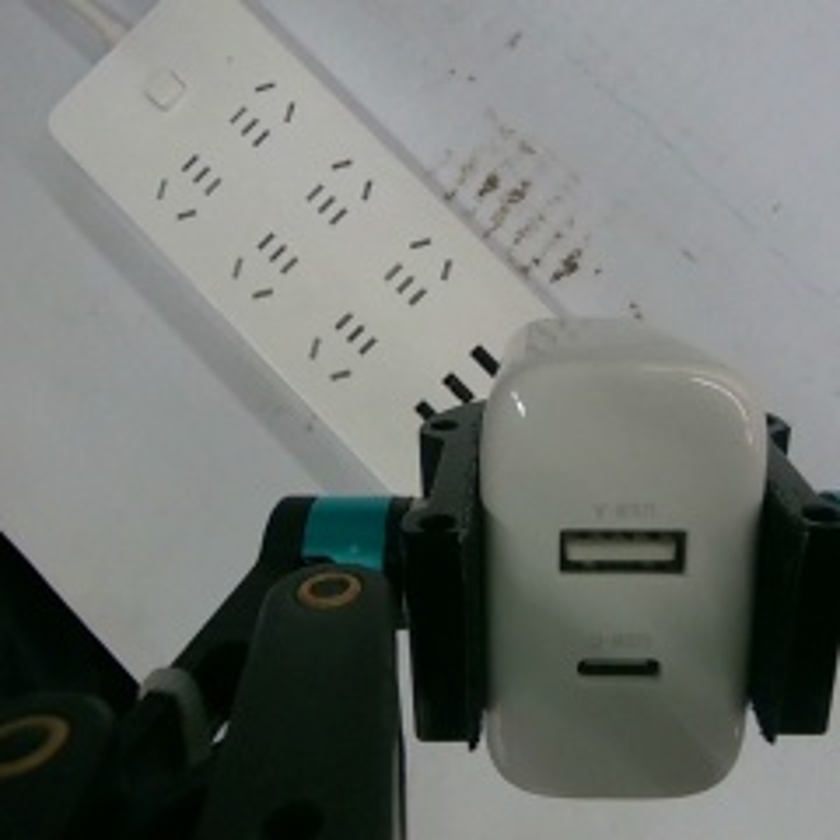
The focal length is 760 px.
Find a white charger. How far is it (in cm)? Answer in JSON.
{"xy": [624, 421], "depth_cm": 8.2}
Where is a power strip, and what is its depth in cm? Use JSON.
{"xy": [309, 236], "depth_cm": 27.6}
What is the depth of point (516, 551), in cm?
8.6
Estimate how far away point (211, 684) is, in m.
0.07
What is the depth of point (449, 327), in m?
0.27
